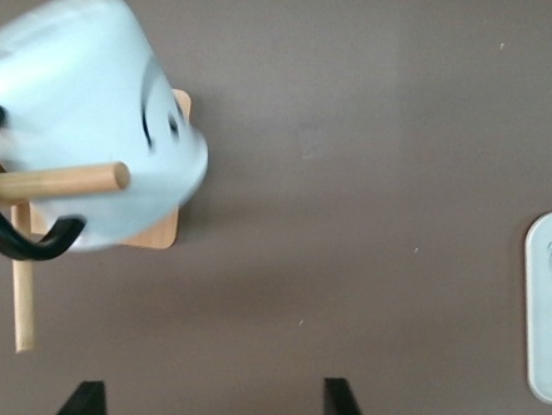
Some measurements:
What's the camera's distance to the surface at 542,364?
A: 115.4 centimeters
B: 55.4 centimeters
C: 26.6 centimeters
-> B
How far into the scene is the surface at 177,287, counting from the camera?
A: 50.4 centimeters
B: 129.6 centimeters
C: 80.8 centimeters
-> A
what is distance between the surface at 470,8 and the surface at 542,364
A: 10.6 centimeters
B: 39.3 centimeters
C: 20.4 centimeters
-> B
If I'm looking through this camera, how far away is the surface at 522,409?
A: 97.5 centimeters
B: 56.2 centimeters
-> B
Give the depth of the surface at 470,8 relative to the camera.
A: 24.3 centimeters
B: 49.8 centimeters
-> B
Please determine how far apart the surface at 352,181 and the surface at 34,384 are.
A: 18.4 centimeters
B: 40.2 centimeters
-> B
Estimate the camera's range to the surface at 439,341.
A: 101.9 centimeters
B: 54.2 centimeters
-> B
Tell me the distance between the camera and the surface at 352,181.
A: 82.7 centimeters
B: 50.8 centimeters
C: 134.7 centimeters
-> B
